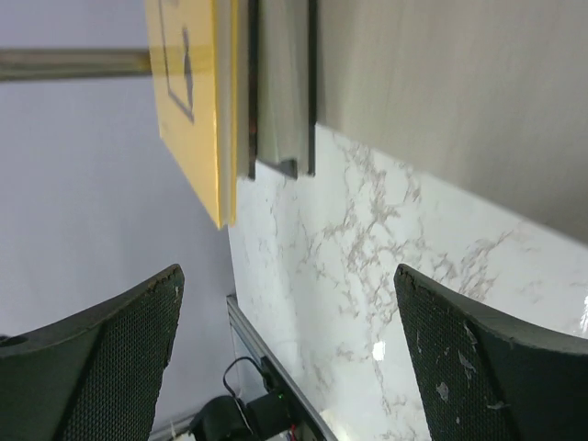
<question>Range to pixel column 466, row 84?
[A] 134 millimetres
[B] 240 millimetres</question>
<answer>A</answer>
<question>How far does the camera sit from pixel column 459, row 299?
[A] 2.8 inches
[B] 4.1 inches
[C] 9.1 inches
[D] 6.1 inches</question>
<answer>B</answer>
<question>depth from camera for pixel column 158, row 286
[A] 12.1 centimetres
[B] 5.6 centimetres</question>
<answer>A</answer>
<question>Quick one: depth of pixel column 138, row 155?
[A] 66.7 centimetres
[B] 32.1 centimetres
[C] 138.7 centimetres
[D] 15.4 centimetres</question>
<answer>A</answer>
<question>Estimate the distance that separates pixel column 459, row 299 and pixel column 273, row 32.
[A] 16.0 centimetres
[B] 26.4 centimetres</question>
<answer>A</answer>
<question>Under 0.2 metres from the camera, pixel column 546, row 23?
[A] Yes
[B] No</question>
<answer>A</answer>
